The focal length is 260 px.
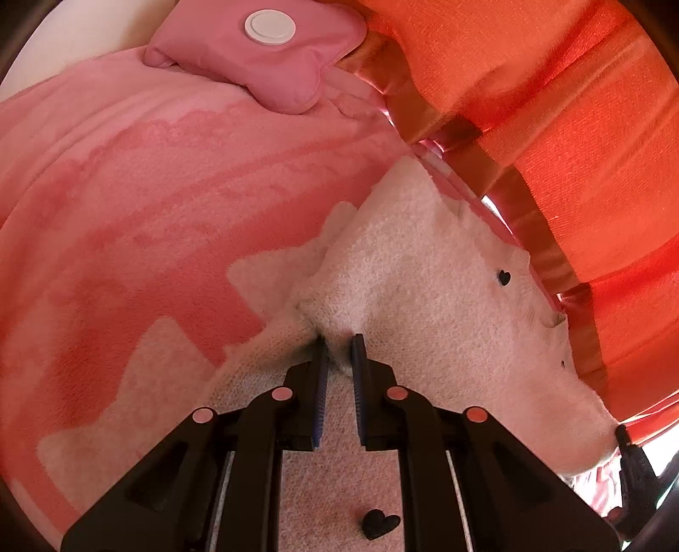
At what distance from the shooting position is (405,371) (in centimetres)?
13.3

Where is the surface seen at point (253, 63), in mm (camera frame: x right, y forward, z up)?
(-74, 166, 192)

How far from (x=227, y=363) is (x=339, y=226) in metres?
0.111

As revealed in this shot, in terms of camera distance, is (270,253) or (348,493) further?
(270,253)

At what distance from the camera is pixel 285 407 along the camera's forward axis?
70 mm

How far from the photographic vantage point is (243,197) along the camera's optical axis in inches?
5.64

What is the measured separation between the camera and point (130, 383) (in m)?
0.076

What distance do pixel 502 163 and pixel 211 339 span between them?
1.101 feet

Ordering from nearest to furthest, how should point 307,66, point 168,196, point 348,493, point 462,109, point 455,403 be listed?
point 348,493 → point 168,196 → point 455,403 → point 307,66 → point 462,109

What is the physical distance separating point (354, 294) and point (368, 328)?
19 mm

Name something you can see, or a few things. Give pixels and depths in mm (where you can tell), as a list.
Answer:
- orange pleated curtain [552,106]
- white round disc [270,26]
- pink blanket [127,191]: 104 mm
- small white fuzzy knit garment [425,272]: 169 mm

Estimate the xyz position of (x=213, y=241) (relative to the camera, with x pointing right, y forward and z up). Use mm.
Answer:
(-63, 123, 20)

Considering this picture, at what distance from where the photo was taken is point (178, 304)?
10.2cm

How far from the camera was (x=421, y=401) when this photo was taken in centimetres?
7.1

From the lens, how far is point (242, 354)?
10.0 centimetres

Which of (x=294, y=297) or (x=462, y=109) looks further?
(x=462, y=109)

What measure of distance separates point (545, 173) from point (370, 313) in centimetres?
30.5

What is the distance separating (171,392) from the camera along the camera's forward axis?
0.085 metres
